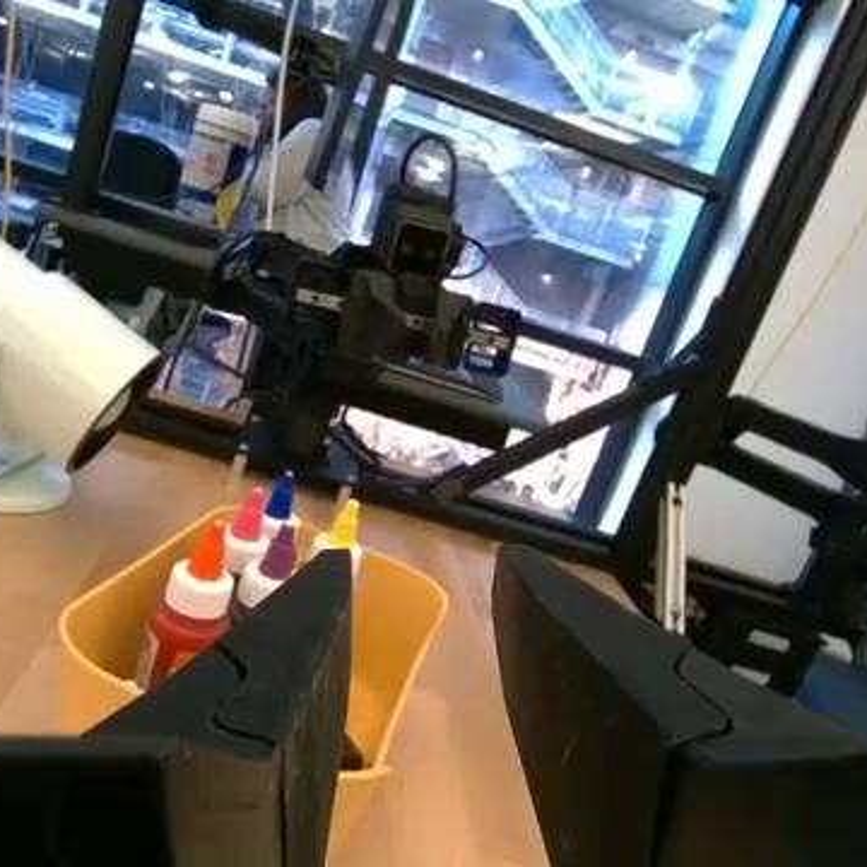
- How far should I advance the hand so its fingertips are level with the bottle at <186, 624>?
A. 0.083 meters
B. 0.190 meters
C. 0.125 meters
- B
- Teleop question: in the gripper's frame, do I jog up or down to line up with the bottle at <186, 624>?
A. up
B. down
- B
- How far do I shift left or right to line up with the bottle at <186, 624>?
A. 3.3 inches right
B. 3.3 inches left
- B
